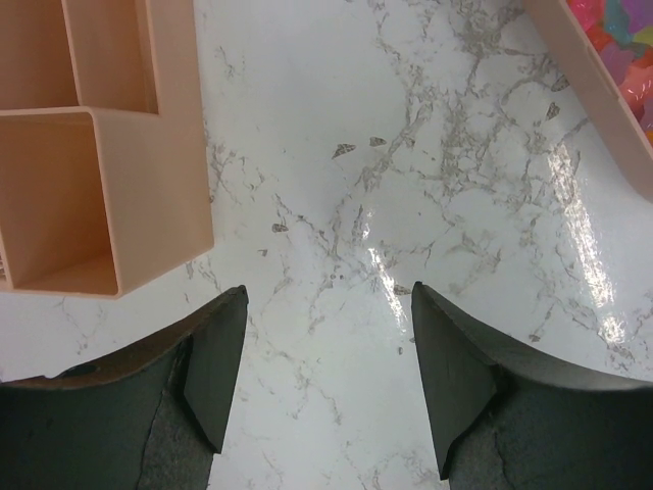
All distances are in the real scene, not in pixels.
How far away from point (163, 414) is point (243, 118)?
0.198m

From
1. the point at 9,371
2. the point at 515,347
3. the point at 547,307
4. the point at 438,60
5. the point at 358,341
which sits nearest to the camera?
the point at 515,347

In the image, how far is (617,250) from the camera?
0.216m

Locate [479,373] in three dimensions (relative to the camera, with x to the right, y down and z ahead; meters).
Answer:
(0.030, 0.026, 0.082)

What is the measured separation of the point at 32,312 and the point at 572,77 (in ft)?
1.298

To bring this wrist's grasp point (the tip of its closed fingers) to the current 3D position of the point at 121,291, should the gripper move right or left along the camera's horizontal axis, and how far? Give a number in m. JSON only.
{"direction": "left", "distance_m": 0.094}

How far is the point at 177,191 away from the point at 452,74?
162 millimetres

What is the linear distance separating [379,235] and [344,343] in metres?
0.077

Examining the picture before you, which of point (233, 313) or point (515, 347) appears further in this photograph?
point (233, 313)

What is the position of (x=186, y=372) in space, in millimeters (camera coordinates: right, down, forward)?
(-32, 28, 88)

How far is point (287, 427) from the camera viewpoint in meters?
0.290

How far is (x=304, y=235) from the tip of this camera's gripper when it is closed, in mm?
106

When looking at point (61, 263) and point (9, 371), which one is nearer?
point (61, 263)

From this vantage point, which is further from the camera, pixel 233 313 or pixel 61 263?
pixel 61 263

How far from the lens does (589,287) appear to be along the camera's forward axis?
0.734 ft

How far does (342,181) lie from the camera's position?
23.7 centimetres

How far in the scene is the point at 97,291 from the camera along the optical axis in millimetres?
187

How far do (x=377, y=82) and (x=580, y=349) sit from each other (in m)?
0.195

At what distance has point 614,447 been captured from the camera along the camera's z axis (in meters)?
0.048

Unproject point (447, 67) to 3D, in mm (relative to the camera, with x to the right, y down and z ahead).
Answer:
(61, -95, 211)

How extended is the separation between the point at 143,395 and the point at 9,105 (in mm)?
198

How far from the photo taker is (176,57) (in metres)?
0.215

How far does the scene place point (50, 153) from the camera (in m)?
0.210

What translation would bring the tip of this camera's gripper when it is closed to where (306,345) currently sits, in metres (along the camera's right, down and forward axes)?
(-0.016, 0.048, 0.120)

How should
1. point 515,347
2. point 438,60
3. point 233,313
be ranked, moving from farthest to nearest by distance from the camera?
point 438,60
point 233,313
point 515,347

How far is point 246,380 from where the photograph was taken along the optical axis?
0.287 metres

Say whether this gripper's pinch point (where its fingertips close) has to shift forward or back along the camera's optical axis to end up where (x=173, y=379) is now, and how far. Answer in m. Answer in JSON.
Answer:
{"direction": "back", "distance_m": 0.068}
